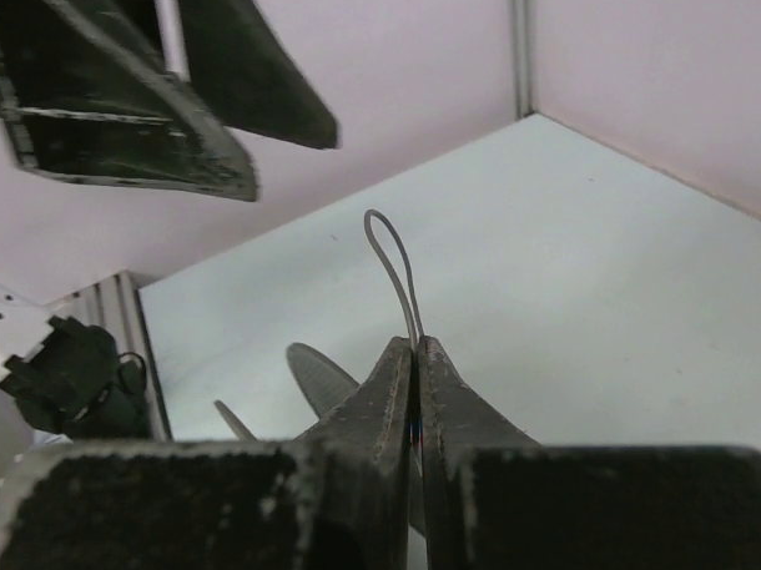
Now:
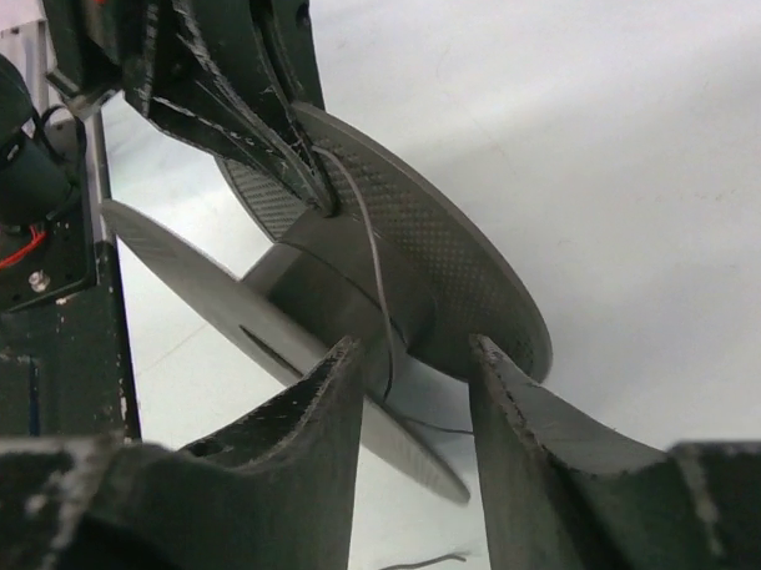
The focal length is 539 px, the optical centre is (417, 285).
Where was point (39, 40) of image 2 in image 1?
[96, 299]
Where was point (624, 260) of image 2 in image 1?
[566, 417]
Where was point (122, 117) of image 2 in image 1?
[169, 354]
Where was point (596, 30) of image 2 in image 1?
[520, 248]
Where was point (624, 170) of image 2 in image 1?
[556, 350]
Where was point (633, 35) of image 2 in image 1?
[546, 249]
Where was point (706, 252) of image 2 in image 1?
[623, 403]
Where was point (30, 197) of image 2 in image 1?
[111, 429]
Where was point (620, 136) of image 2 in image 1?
[549, 325]
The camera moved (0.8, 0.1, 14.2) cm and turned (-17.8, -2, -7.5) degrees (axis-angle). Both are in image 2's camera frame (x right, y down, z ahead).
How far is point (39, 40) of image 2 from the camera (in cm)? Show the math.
In image 1: (96, 299)
Lens distortion: small
With the camera's turn undone = (96, 299) rotated by (17.8, 2, 7.5) degrees = (117, 86)
Shift in x = 117 - 39 = 78 px
Pixels from centre = 117 - 417 = -300 px
Depth = (focal length · move right - pixels from centre · move ahead) / shift = (539 · 0.8 - (-300) · 14.2) / 78 = (431.2 - (-4260)) / 78 = 4691.2 / 78 = 60.1 cm
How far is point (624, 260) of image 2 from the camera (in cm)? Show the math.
In image 1: (566, 417)
Lens distortion: small
With the camera's turn undone = (566, 417) rotated by (17.8, 2, 7.5) degrees = (574, 267)
Shift in x = 574 - 624 = -50 px
Pixels from centre = 574 - 417 = 157 px
Depth = (focal length · move right - pixels from centre · move ahead) / shift = (539 · 0.8 - 157 · 14.2) / (-50) = (431.2 - 2229.4) / (-50) = -1798.2 / (-50) = 36.0 cm
